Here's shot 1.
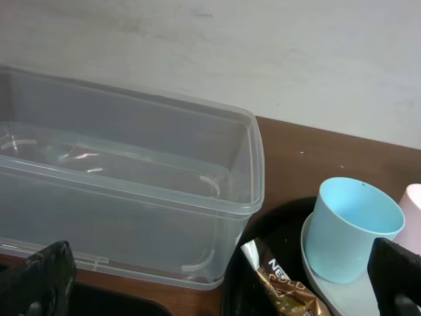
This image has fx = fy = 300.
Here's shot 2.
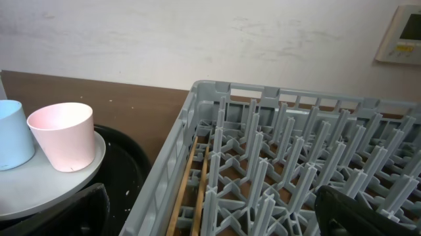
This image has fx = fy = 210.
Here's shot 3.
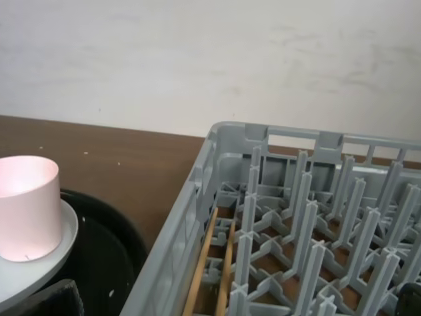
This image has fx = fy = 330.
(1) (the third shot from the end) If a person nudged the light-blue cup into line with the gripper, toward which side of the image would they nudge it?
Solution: Left.
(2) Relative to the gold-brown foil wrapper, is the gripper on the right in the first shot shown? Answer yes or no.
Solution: No.
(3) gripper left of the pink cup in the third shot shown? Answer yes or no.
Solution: No.
